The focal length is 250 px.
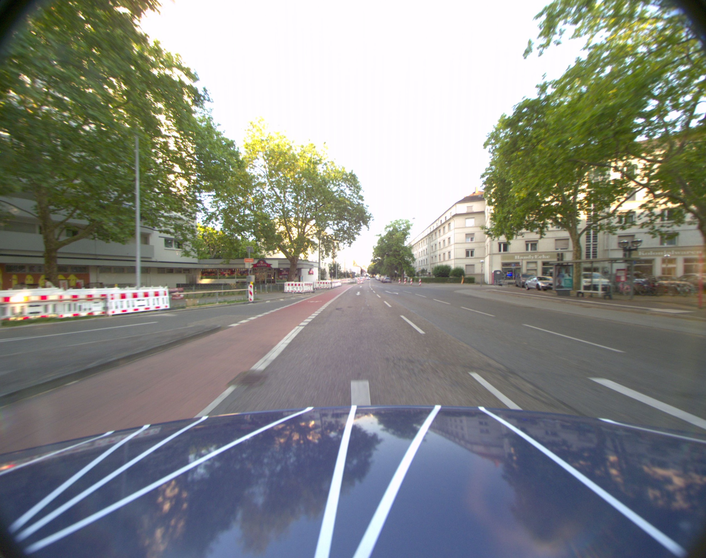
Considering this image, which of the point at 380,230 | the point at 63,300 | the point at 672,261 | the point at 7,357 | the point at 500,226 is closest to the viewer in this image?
the point at 7,357

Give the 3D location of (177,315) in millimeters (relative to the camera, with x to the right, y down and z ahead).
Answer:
(-8448, 1592, 11857)

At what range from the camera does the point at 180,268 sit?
31.8 meters

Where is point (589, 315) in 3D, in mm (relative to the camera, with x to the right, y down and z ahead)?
(10439, 1507, 11008)

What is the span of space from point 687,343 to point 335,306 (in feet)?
40.5

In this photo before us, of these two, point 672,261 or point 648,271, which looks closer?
point 672,261

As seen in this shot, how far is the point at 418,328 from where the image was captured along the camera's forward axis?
7.48 meters

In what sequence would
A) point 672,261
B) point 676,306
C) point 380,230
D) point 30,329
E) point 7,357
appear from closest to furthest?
point 7,357 → point 30,329 → point 676,306 → point 672,261 → point 380,230

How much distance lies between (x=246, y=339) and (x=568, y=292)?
836 inches

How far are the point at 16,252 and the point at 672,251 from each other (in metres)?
67.4

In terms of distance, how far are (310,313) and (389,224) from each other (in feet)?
187

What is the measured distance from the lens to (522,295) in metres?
19.1

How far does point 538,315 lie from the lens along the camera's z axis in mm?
10822

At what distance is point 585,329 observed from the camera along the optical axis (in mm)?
7783

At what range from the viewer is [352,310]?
11802 mm

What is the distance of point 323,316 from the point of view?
1058cm

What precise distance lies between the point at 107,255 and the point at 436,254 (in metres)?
60.4

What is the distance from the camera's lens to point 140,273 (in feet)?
91.4

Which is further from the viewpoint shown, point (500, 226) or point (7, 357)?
point (500, 226)

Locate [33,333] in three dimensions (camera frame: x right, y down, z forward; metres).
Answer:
(-10.52, 1.68, 8.13)

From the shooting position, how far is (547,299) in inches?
647

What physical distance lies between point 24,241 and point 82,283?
16.1 ft

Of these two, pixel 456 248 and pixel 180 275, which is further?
pixel 456 248
